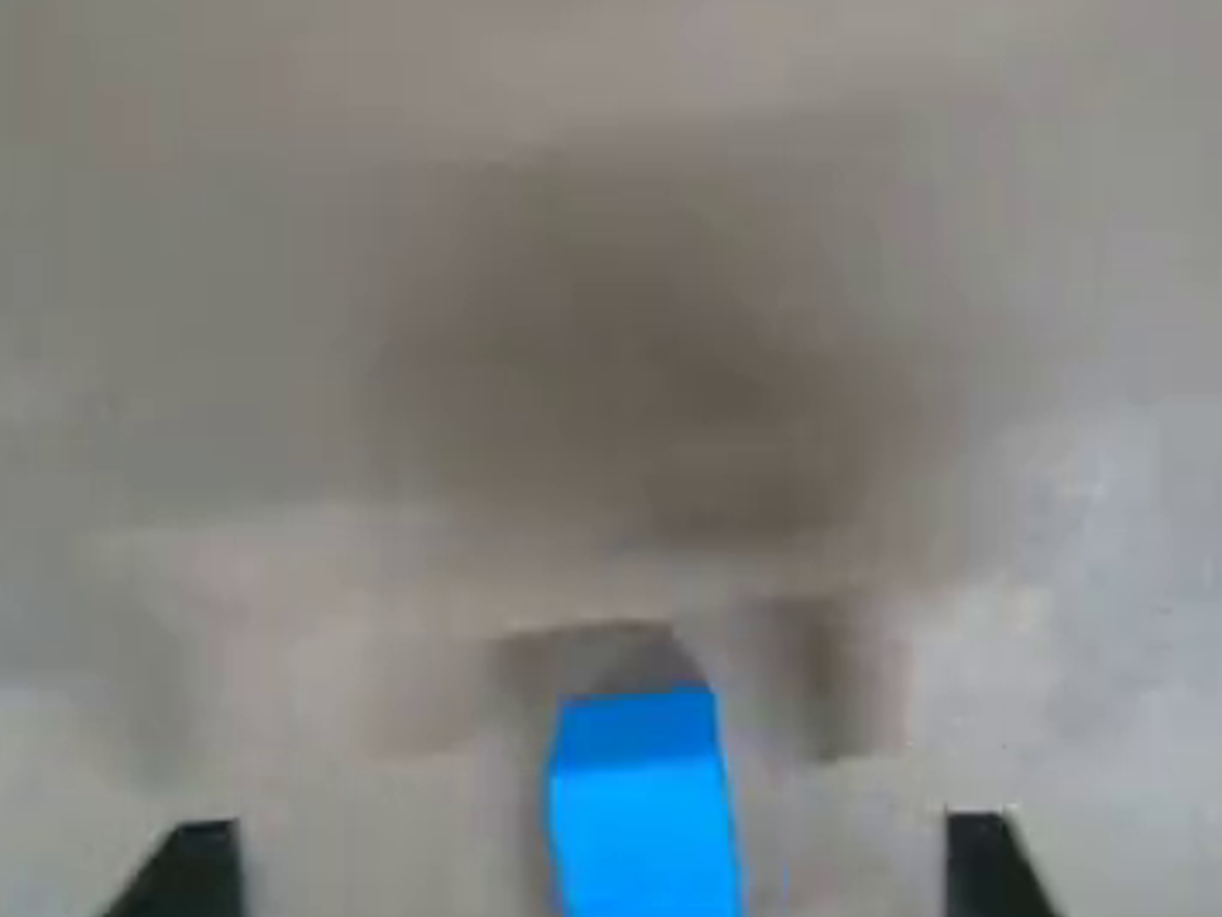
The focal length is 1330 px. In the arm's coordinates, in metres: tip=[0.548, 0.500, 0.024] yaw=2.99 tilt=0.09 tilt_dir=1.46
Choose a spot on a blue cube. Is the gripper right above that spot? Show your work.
Blue cube: pixel (647, 898)
Spot straight below the gripper: (604, 835)
Offset right in the picture: about 0.006 m
Offset up in the picture: about 0.000 m
Picture right, in the arm's axes = (cos(yaw), sin(yaw)) = (cos(2.99), sin(2.99)) = (-0.989, 0.151)
Picture up, in the arm's axes = (-sin(yaw), cos(yaw)) = (-0.151, -0.989)
Move = offset right * picture right + offset up * picture up = 0.006 * (-0.989, 0.151) + 0.000 * (-0.151, -0.989) = (-0.006, 0.001) m
New position = tip + move = (0.548, 0.500) + (-0.006, 0.001) = (0.542, 0.501) m
Length of the move = sqrt((-0.006)^2 + 0.001^2) = 0.006 m
Lined up (within 0.02 m)? 0.006 < 0.02, so yes
